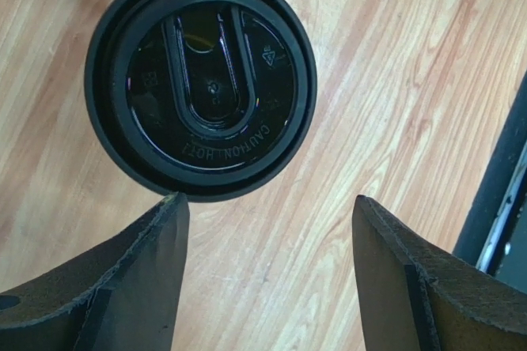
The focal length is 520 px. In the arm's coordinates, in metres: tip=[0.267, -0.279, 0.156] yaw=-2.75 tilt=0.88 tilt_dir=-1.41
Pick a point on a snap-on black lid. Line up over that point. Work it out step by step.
Snap-on black lid: pixel (200, 62)
Spot straight below the gripper: (240, 195)
Offset right in the image ≈ -0.016 m
Offset up in the image ≈ 0.048 m
Image right, in the arm's axes = (cos(yaw), sin(yaw)) = (cos(-2.75), sin(-2.75)) = (-0.924, -0.382)
Image up, in the arm's axes = (-sin(yaw), cos(yaw)) = (0.382, -0.924)
Move = offset right · image right + offset up · image up = -0.016 · (-0.924, -0.382) + 0.048 · (0.382, -0.924) = (0.033, -0.038) m
Target = tip + move = (0.267, -0.279) + (0.033, -0.038) = (0.300, -0.317) m
Distance to move = √(0.033² + (-0.038)²) = 0.050 m
Lined up to begin with (within 0.02 m)? 0.050 ≥ 0.02, so no
